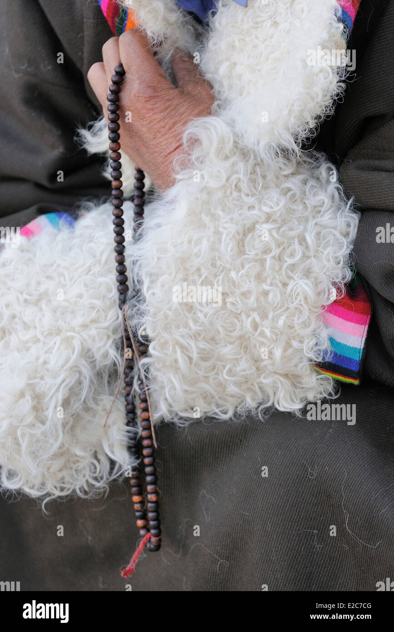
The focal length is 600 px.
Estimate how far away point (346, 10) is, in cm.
31.1
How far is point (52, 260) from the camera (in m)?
0.395
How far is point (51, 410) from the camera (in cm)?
36.9
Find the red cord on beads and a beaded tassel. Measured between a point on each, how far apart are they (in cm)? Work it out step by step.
Red cord on beads: pixel (135, 557), depth ≈ 39.3 cm
Beaded tassel: pixel (148, 458), depth ≈ 38.8 cm
Difference in the image plane ≈ 6.8 cm
Depth difference = 39.3 - 38.8 = 0.5 cm
Total distance = √(difference in the image plane² + depth difference²) = √(6.8² + 0.5²) = 6.8 cm
